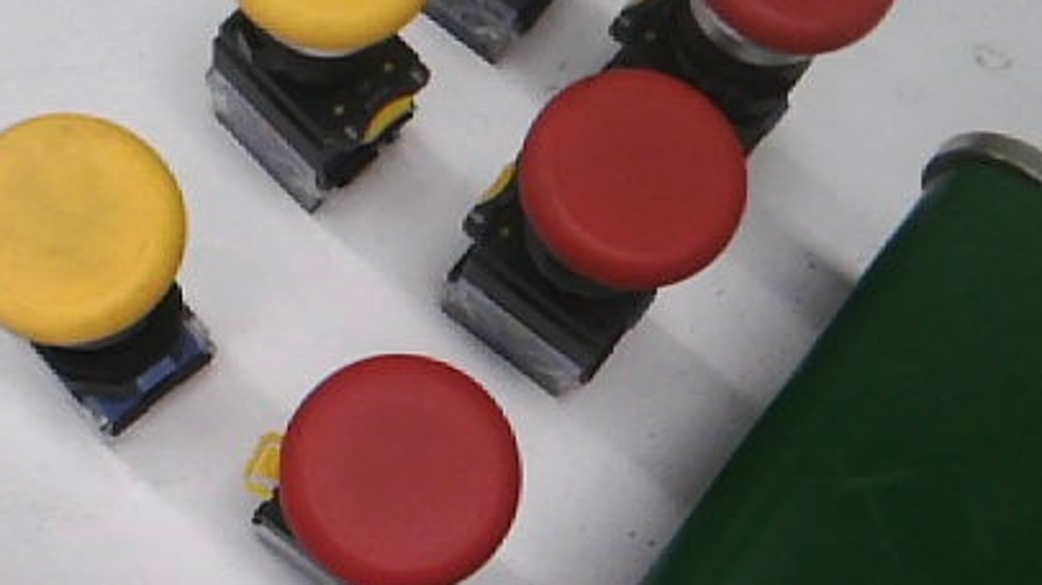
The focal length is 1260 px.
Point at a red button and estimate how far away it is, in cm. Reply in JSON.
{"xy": [399, 450], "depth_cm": 19.6}
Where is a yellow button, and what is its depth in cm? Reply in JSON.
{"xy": [68, 221], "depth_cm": 20.2}
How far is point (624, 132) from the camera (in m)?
0.210
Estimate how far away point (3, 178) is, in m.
0.203
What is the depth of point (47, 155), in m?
0.204
